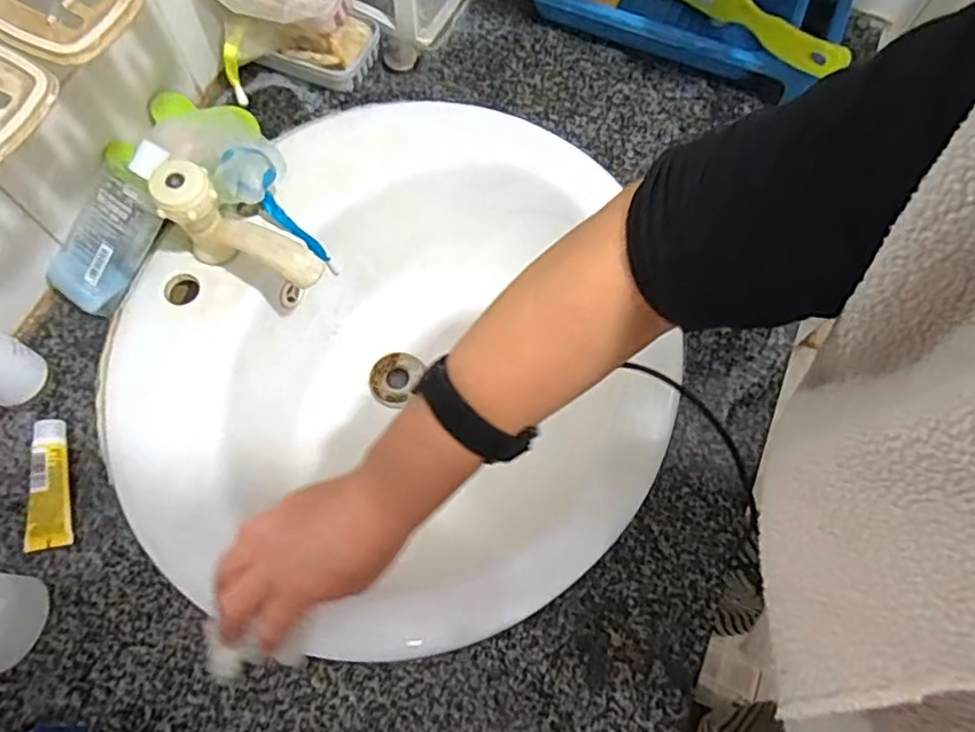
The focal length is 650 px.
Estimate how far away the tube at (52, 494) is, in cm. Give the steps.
Edges: (48, 419), (48, 550)
Actual size: about 9.8 cm
Apparent size = 550 - 419 = 131 px
Depth = focal length * actual size / apparent size = 650 * 9.8 / 131 = 48.6 cm
